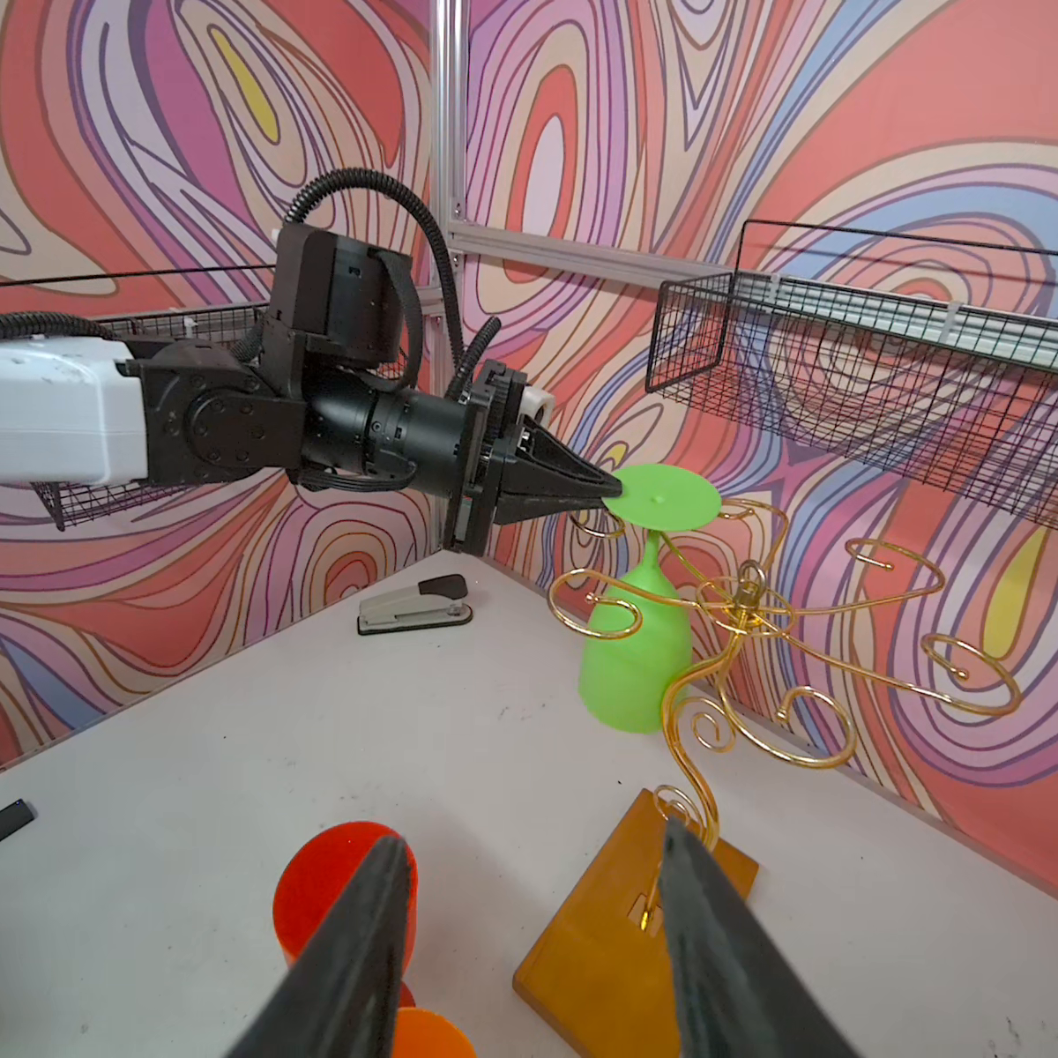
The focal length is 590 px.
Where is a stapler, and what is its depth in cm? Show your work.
Pixel: (432, 604)
Opposite edges: (358, 610), (463, 598)
Size in pixels = √((463 − 358)² + (610 − 598)²) = 106 px
Real size ≈ 14.0 cm
Depth = focal length × real size / size in pixels = 590 × 14.0 / 106 = 77.9 cm
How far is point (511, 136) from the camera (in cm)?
75.7
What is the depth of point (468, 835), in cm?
56.7
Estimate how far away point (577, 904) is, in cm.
50.0
